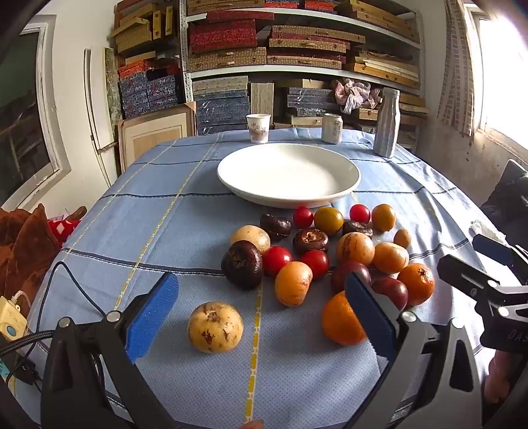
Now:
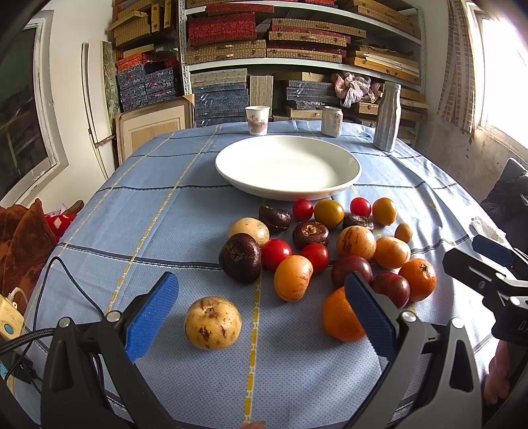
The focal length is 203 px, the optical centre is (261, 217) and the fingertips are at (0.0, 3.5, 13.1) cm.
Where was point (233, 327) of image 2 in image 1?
[235, 330]
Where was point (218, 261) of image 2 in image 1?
[221, 268]
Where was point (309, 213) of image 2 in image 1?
[309, 220]
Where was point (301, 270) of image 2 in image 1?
[301, 276]
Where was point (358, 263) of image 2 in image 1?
[357, 268]
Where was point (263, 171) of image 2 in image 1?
[264, 179]
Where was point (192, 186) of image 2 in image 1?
[195, 194]
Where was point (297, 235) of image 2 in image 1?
[297, 242]
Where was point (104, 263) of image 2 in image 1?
[108, 269]
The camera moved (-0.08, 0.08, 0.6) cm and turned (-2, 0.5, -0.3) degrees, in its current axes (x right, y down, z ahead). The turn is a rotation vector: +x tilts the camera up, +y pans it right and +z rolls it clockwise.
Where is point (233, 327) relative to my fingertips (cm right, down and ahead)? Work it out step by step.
In image 1: (235, 330)
Lens distortion: too large to triangulate
Estimated depth ~ 12.5 cm
Right of the camera ~ -1.9 cm
Down from the camera ~ 7.6 cm
Offset = (right, down, depth) - fingertips = (-1.9, 7.6, 12.5) - (0.0, 3.5, 13.1) = (-1.9, 4.1, -0.6) cm
If I closed now, would that point be between the fingertips? no
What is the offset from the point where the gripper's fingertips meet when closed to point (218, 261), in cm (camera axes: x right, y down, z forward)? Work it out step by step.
In image 1: (221, 268)
Lens distortion: small
Without the rotation = (221, 268) rotated by (2, -0.5, 0.3) degrees = (219, 260)
Shift in x = 219 - 218 = 1 px, too small to triangulate
Estimated depth ~ 21.4 cm
Right of the camera ~ -4.6 cm
Down from the camera ~ 4.8 cm
Offset = (right, down, depth) - fingertips = (-4.6, 4.8, 21.4) - (0.0, 3.5, 13.1) = (-4.6, 1.3, 8.3) cm
If I closed now, would that point be between the fingertips? no
